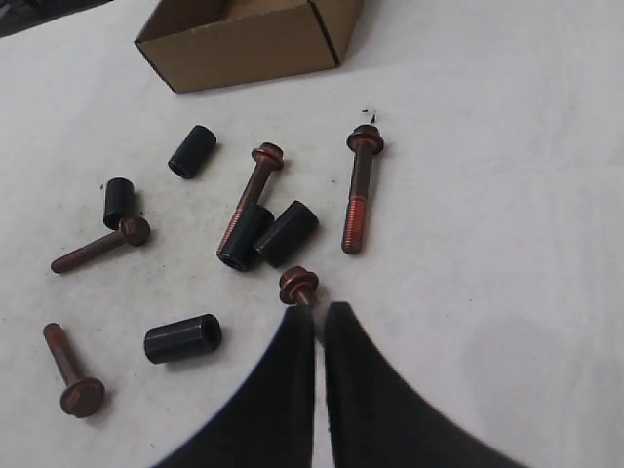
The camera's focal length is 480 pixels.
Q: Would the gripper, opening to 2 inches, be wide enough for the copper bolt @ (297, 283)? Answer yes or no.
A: yes
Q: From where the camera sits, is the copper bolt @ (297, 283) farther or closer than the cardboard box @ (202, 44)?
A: closer
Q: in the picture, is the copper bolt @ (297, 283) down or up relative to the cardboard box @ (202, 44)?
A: down
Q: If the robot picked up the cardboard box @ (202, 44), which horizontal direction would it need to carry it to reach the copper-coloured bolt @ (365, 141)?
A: right
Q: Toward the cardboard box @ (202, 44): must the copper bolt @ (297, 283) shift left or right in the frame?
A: left
